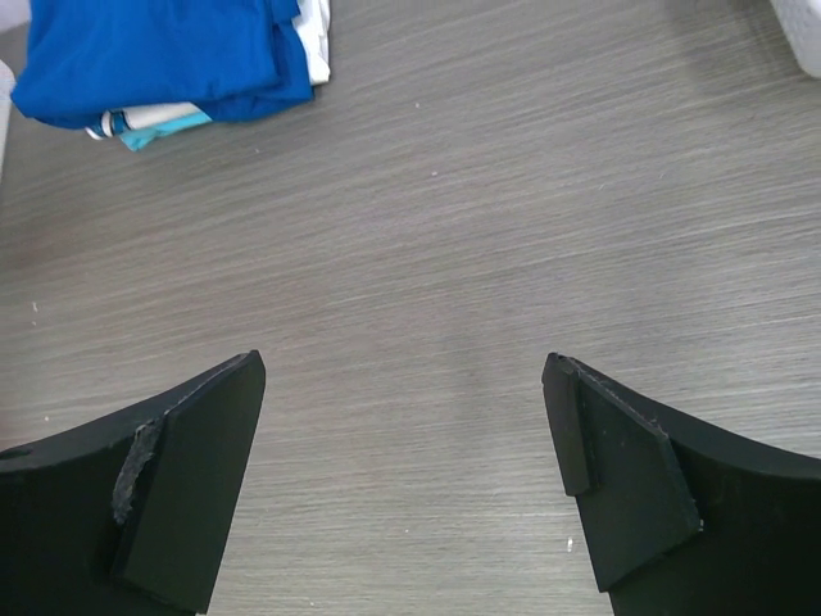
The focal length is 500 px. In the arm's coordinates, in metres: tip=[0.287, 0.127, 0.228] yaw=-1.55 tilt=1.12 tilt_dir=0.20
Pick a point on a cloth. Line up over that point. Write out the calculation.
Cloth: at (228, 57)
Spot straight below the gripper: (516, 396)
Offset right in the picture ≈ -0.204 m
Offset up in the picture ≈ 0.264 m
Picture right, in the arm's axes = (cos(yaw), sin(yaw)) = (cos(-1.55), sin(-1.55)) = (0.021, -1.000)
Picture up, in the arm's axes = (-sin(yaw), cos(yaw)) = (1.000, 0.021)
Move = offset right * picture right + offset up * picture up = -0.204 * (0.021, -1.000) + 0.264 * (1.000, 0.021) = (0.260, 0.210) m
Target = tip + move = (0.287, 0.127) + (0.260, 0.210) = (0.547, 0.337) m
Distance to move = sqrt(0.260^2 + 0.210^2) = 0.334 m
Lined up to begin with (within 0.02 m)? 0.334 >= 0.02, so no
